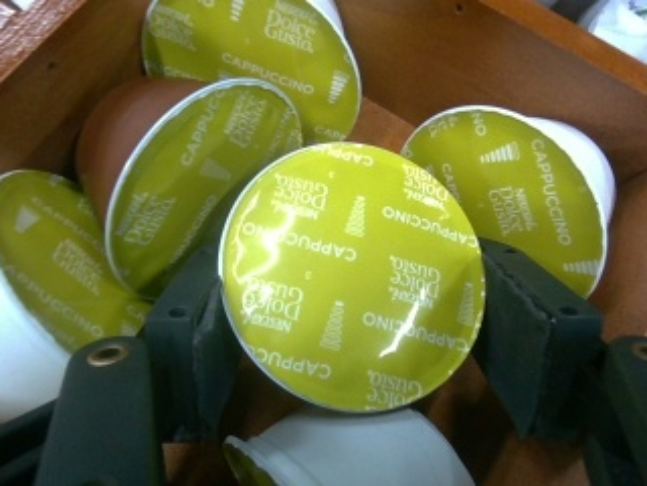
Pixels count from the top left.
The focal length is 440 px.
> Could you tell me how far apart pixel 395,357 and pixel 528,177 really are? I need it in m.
0.048
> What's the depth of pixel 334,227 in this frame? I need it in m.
0.075
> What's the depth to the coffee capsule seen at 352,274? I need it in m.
0.073
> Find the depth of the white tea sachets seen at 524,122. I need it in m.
no white tea sachets visible
